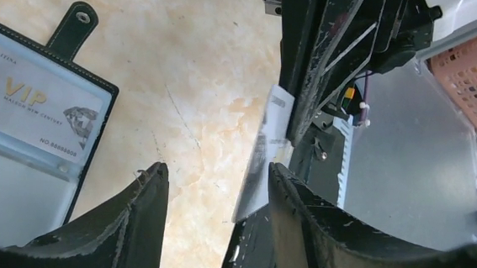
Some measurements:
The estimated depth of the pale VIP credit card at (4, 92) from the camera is 23.1 cm.
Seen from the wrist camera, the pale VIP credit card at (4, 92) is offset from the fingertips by 13.6 cm to the left.
